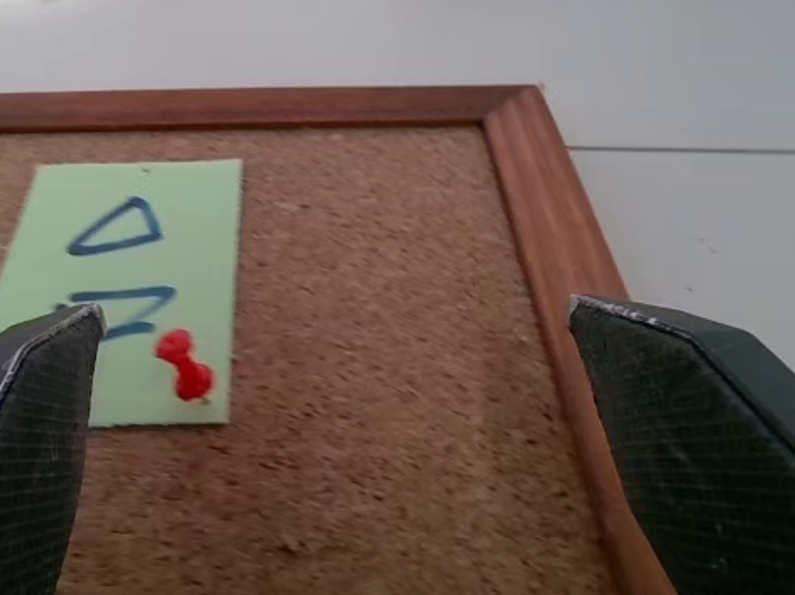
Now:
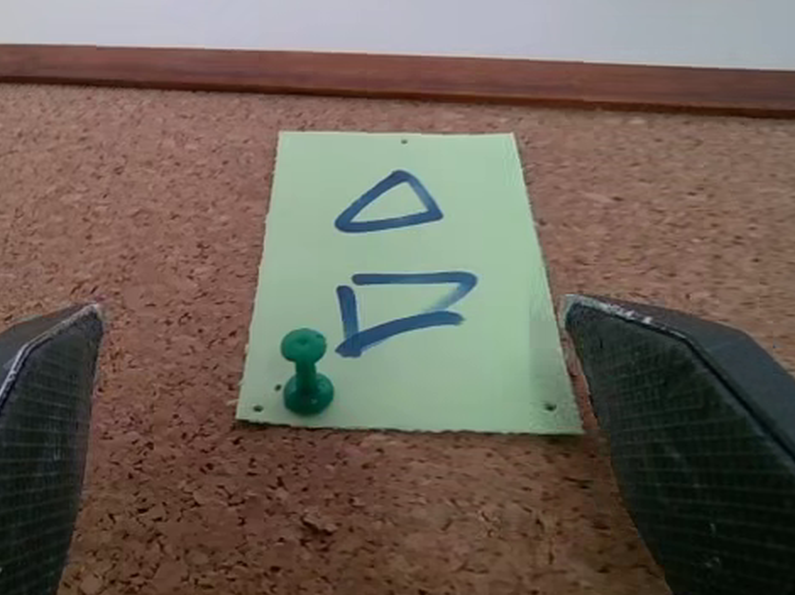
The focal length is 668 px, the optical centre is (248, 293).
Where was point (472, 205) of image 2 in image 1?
[181, 222]
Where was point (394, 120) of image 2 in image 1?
[131, 151]
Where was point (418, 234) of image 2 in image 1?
[136, 254]
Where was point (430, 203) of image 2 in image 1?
[154, 226]
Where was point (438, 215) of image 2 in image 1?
[159, 236]
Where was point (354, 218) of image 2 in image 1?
[84, 243]
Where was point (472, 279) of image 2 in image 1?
[171, 292]
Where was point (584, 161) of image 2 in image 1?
[285, 175]
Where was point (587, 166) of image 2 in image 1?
[287, 180]
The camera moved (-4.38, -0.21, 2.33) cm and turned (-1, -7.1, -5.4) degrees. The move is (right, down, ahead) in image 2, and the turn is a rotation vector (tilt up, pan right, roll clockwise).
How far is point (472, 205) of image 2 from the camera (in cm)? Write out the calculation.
In image 1: (181, 222)
Lens distortion: small
Without the rotation = (181, 222) rotated by (1, 7.1, 5.4) degrees = (271, 208)
Parallax in x = 271 − 472 = -201 px
Pixels from centre = 271 − 248 = 23 px
Depth = (focal length × move right − pixels from centre × move ahead) / parallax = (668 × (-4.38) − 23 × 2.33) / (-201) = (-2925.84 − 53.59) / (-201) = -2979.43 / (-201) = 14.8 cm
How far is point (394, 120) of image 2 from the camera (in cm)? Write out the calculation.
In image 1: (131, 151)
Lens distortion: small
Without the rotation = (131, 151) rotated by (1, 7.1, 5.4) degrees = (229, 134)
Parallax in x = 229 − 394 = -165 px
Pixels from centre = 229 − 248 = -19 px
Depth = (focal length × move right − pixels from centre × move ahead) / parallax = (668 × (-4.38) − (-19) × 2.33) / (-165) = (-2925.84 − (-44.27)) / (-165) = -2881.57 / (-165) = 17.5 cm
